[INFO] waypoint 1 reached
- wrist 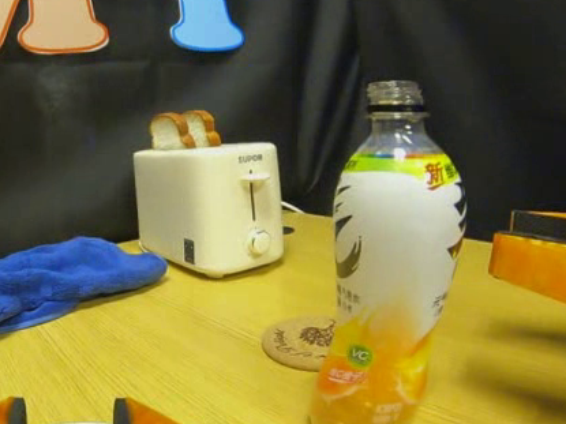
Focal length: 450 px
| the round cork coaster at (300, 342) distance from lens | 32.3 centimeters |
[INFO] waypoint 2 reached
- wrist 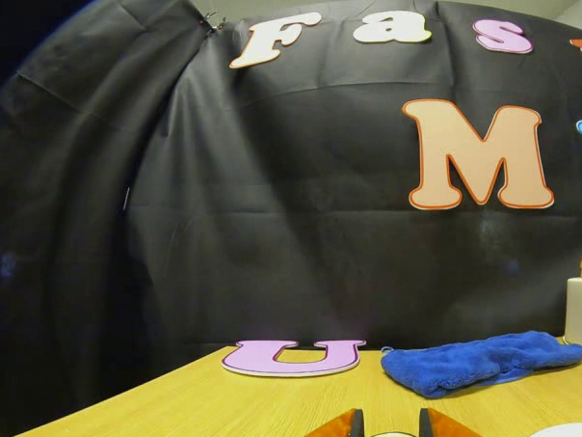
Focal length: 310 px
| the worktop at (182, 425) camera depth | 25.0 centimeters |
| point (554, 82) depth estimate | 56.0 centimeters |
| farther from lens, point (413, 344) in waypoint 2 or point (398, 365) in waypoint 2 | point (413, 344) in waypoint 2 |
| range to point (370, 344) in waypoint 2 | 60.8 centimeters |
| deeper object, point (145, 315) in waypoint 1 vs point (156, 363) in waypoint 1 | point (145, 315) in waypoint 1 |
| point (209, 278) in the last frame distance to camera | 70.2 centimeters |
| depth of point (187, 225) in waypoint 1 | 49.8 centimeters |
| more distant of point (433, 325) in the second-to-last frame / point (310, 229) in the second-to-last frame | point (310, 229) in the second-to-last frame |
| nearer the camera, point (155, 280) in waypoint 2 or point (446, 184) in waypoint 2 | point (446, 184) in waypoint 2 |
